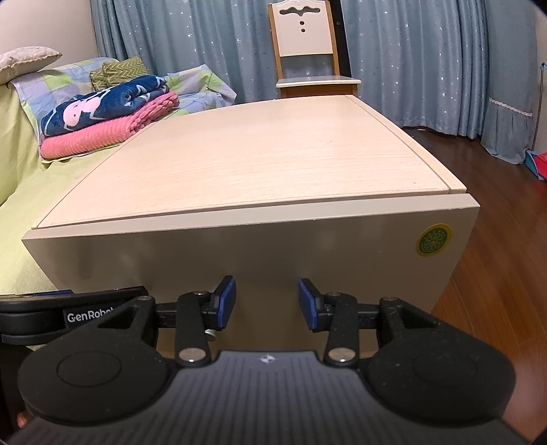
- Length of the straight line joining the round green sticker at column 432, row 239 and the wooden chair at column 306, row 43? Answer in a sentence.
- Taking depth into account, the round green sticker at column 432, row 239 and the wooden chair at column 306, row 43 are 153.6 centimetres apart.
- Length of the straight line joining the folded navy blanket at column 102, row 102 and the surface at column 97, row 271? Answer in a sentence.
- Taking depth into account, the folded navy blanket at column 102, row 102 and the surface at column 97, row 271 are 76.5 centimetres apart.
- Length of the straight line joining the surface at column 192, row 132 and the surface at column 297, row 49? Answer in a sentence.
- Taking depth into account, the surface at column 192, row 132 and the surface at column 297, row 49 are 133.4 centimetres apart.
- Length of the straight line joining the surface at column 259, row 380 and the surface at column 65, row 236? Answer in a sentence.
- Taking depth into account, the surface at column 259, row 380 and the surface at column 65, row 236 are 16.5 centimetres apart.
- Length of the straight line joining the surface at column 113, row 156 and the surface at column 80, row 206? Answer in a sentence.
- Taking depth into account, the surface at column 113, row 156 and the surface at column 80, row 206 are 12.9 centimetres apart.
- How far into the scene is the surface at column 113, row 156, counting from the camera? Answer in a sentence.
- The camera is separated from the surface at column 113, row 156 by 27.3 centimetres.
